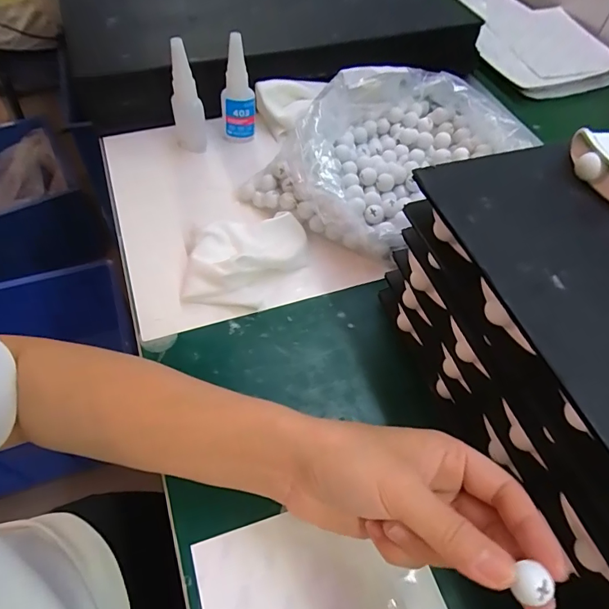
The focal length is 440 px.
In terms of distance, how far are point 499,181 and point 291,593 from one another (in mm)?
277

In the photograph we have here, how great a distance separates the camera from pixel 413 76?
48.5 centimetres

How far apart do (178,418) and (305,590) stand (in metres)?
0.128

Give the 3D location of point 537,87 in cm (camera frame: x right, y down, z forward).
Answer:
(30.2, -28.2, 59.1)

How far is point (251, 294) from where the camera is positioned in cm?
36.8

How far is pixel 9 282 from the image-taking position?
0.992 metres

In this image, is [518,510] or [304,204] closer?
[518,510]

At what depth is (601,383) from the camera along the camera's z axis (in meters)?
0.204

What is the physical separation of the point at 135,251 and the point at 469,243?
19.55 inches

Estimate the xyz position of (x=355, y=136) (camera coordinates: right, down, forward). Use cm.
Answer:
(5.4, -17.9, 47.7)

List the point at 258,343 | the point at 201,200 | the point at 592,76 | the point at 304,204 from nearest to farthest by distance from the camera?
the point at 258,343
the point at 304,204
the point at 201,200
the point at 592,76

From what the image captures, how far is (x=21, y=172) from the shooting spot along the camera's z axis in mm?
1268

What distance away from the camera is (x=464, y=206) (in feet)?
0.848

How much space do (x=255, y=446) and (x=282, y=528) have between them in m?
0.079

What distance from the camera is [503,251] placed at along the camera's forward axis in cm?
24.2

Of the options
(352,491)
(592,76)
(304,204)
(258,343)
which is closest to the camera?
(352,491)

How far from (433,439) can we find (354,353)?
0.419 ft

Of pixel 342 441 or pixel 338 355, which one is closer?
pixel 342 441

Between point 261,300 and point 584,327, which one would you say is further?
point 261,300

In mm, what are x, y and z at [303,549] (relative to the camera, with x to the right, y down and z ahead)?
(-1, 152, 275)

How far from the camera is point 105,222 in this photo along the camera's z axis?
3.663 feet

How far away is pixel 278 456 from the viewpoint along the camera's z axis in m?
0.229

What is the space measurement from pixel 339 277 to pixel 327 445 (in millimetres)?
196
